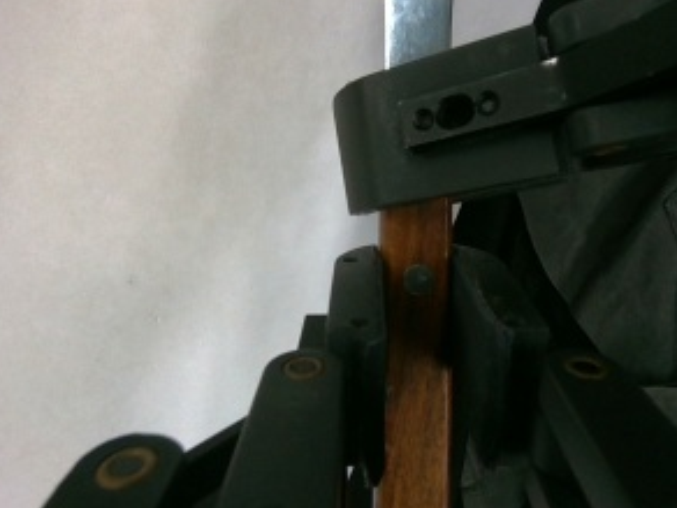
(1) How do point (485, 168) and point (636, 318) compare, which is closer to the camera?
Solution: Going with point (485, 168).
(2) Any idea how far point (362, 358) is from the wooden-handled knife at (416, 323)? Round it.
Solution: Looks like 2 centimeters.
(3) Depth to the wooden-handled knife at (416, 323), please. Round it.
Solution: Depth: 9 centimeters.
(4) Please tell me the depth of point (513, 328) as seen from the camera. Round it.
Solution: Point (513, 328) sits about 6 centimeters away.
